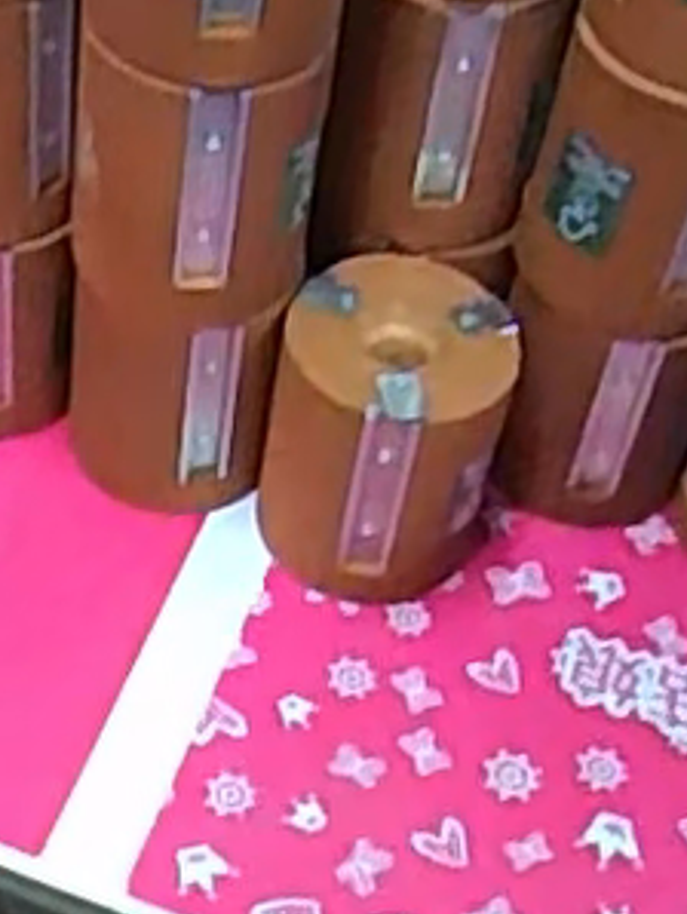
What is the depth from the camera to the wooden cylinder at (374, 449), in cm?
69.3
